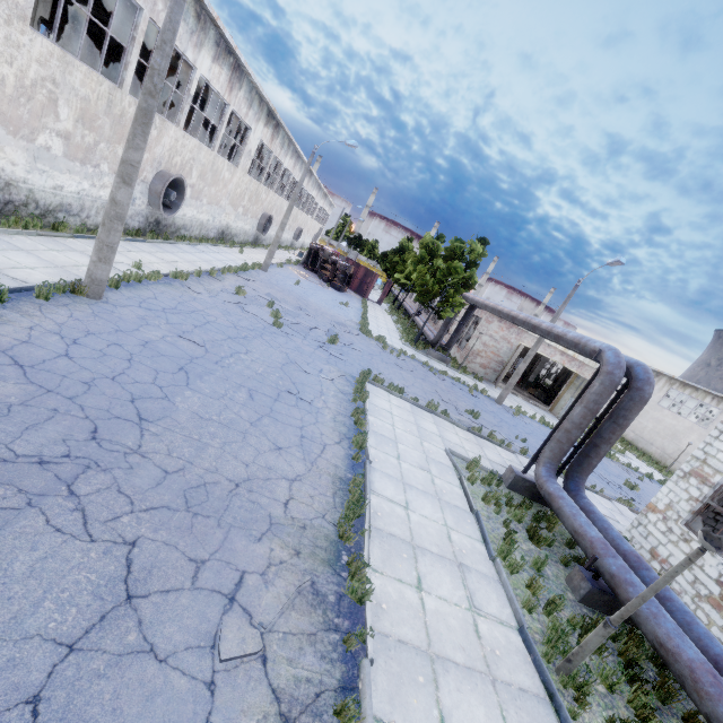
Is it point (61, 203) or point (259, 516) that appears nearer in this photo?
point (259, 516)

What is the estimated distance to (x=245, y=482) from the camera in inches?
248

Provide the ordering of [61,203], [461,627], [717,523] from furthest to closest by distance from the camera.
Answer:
1. [61,203]
2. [717,523]
3. [461,627]

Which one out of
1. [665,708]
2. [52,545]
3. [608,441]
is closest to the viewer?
[52,545]

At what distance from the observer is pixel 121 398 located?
671cm

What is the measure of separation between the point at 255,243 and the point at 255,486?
34.6 m

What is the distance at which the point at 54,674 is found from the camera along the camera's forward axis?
3141 millimetres

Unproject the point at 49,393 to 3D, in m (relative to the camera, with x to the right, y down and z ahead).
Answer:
(-5.16, 0.53, 5.97)

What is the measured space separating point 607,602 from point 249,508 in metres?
7.98

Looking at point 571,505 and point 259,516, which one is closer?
point 259,516

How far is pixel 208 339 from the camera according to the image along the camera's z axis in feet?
35.8

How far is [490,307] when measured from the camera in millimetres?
19984

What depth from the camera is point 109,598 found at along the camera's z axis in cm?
383

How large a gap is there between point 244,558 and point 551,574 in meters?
7.26

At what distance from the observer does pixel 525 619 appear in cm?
661

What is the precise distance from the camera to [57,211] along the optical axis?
12.9m

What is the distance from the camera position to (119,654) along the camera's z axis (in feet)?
11.4

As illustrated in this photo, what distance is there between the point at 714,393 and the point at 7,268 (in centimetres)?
4626

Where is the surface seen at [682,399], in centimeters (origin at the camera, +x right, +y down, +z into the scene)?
(4587, 540, 5159)

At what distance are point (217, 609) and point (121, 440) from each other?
3158 millimetres

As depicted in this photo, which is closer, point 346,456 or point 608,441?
point 346,456

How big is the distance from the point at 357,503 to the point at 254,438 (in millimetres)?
2496

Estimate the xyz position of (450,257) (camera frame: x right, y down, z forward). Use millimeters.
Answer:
(6393, -7534, 26062)
